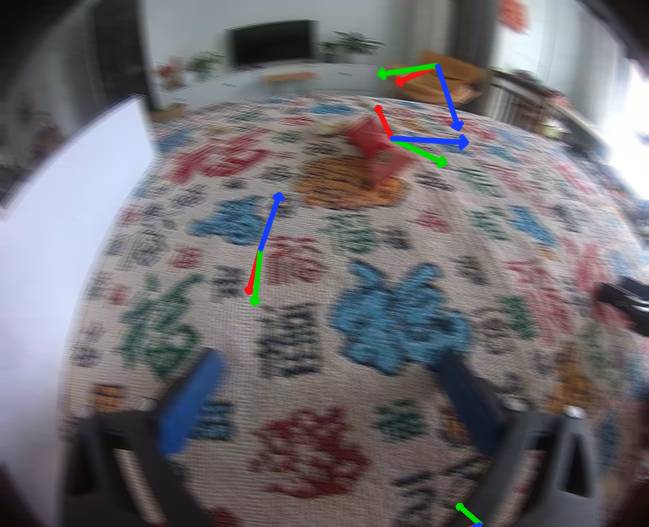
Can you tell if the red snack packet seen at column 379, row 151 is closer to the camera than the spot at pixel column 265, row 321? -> No.
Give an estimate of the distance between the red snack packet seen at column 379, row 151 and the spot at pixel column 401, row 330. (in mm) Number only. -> 141
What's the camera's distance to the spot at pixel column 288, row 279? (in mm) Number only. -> 135
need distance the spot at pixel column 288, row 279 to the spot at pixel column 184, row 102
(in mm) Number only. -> 2903
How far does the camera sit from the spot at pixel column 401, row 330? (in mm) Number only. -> 117
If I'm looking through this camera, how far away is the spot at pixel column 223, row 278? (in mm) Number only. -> 134
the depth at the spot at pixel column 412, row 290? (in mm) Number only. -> 131
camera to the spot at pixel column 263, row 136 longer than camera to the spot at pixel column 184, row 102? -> No.
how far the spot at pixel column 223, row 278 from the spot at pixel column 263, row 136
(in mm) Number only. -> 208
